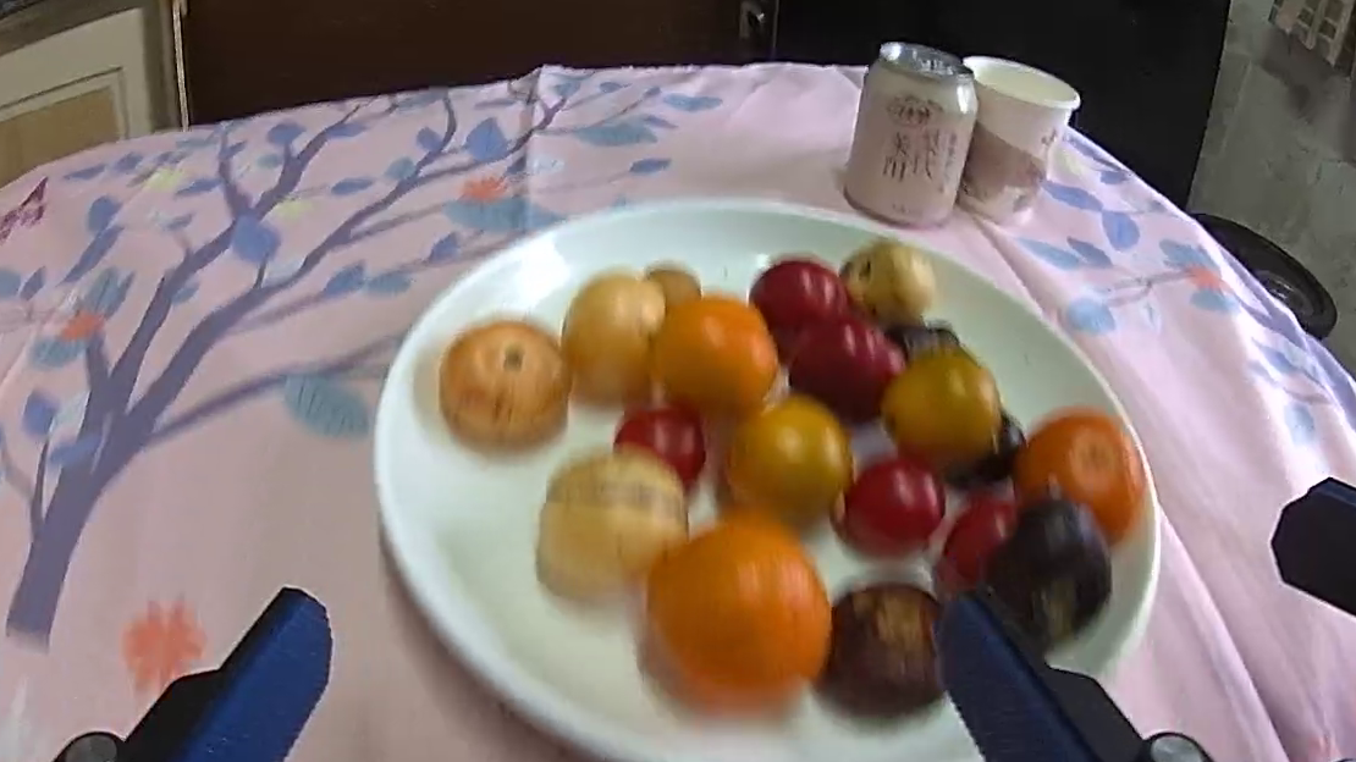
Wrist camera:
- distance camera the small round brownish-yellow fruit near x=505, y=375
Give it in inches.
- 9.2in
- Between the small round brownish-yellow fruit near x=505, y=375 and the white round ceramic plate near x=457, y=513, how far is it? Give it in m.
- 0.046m
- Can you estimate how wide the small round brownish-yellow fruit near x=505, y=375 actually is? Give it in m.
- 0.042m
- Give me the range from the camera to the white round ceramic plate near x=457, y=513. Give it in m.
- 0.218m
